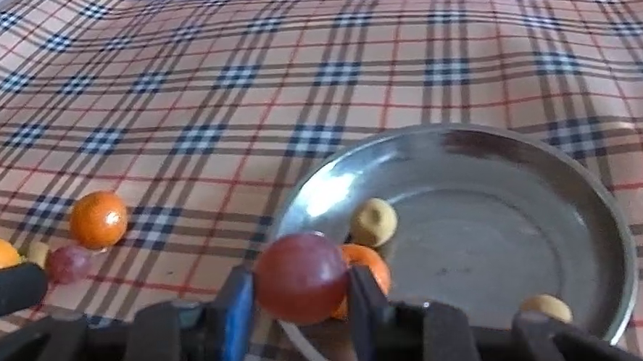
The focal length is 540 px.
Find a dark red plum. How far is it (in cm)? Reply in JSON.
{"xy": [301, 277], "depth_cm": 13.5}
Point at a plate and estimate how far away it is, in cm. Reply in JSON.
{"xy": [617, 226], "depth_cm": 28.0}
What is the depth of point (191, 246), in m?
0.35
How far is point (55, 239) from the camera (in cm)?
37.3
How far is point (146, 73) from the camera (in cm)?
56.6
